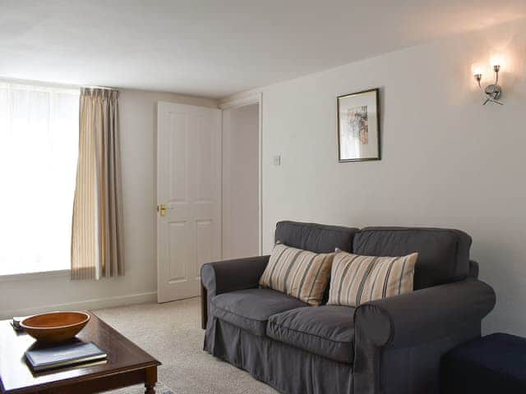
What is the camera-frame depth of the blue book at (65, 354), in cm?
233.2
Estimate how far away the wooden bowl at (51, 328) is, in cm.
262.3
